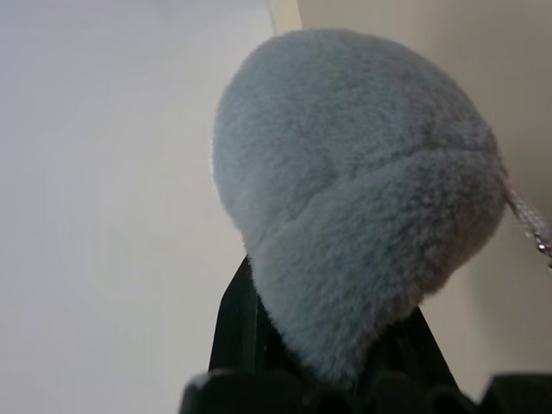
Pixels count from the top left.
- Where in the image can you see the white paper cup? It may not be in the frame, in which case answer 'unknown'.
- unknown
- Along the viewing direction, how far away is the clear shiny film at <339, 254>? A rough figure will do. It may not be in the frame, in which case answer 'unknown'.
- unknown
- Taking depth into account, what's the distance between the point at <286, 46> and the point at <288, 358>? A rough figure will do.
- about 6 cm
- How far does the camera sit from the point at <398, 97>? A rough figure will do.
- about 6 cm
